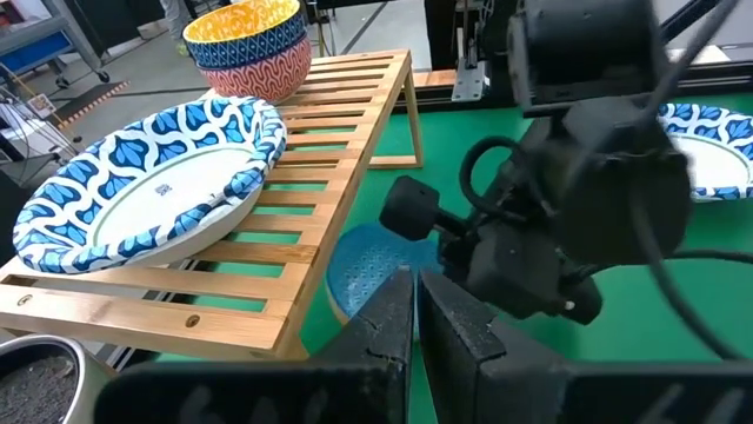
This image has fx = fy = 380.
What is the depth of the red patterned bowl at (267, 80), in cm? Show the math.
True span ≈ 9.9 cm
Edges: (216, 91), (309, 64)
Apparent span = sqrt((309 - 216)^2 + (91 - 64)^2) = 97 px
Distance from the camera = focal length * true span / apparent span = 380 * 9.9 / 97 = 38.8 cm
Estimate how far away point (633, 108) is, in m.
0.164
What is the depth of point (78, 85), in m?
4.137
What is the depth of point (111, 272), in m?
0.261
